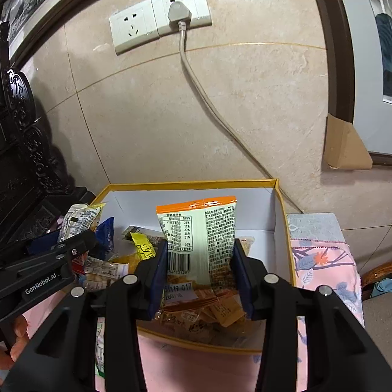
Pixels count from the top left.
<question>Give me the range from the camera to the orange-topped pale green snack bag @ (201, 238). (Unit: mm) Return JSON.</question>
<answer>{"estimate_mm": 119}</answer>
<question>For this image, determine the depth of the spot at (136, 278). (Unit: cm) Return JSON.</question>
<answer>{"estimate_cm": 7.8}</answer>
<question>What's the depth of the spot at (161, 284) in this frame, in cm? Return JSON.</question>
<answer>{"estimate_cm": 9.1}</answer>
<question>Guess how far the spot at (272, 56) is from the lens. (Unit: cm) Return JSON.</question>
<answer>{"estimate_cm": 20.0}</answer>
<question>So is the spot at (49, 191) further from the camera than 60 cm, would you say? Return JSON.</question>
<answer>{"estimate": false}</answer>
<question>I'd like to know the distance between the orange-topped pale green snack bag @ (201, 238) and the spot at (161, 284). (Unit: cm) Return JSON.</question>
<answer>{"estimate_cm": 4.1}</answer>
